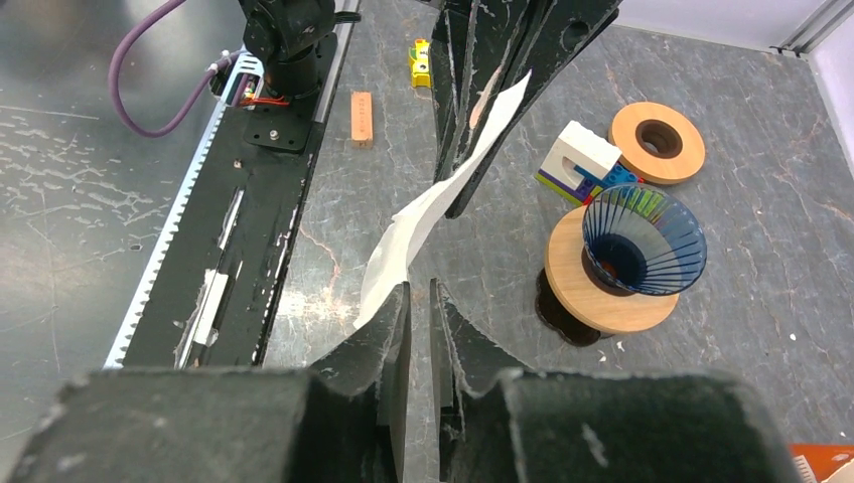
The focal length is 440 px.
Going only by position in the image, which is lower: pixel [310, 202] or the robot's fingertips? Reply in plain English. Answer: The robot's fingertips are lower in the image.
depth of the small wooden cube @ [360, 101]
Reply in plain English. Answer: Maybe 530 mm.
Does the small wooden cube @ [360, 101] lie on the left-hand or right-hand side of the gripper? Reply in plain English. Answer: The answer is left.
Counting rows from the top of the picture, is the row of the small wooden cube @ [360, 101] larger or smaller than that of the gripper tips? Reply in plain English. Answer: The row number is smaller for the small wooden cube @ [360, 101].
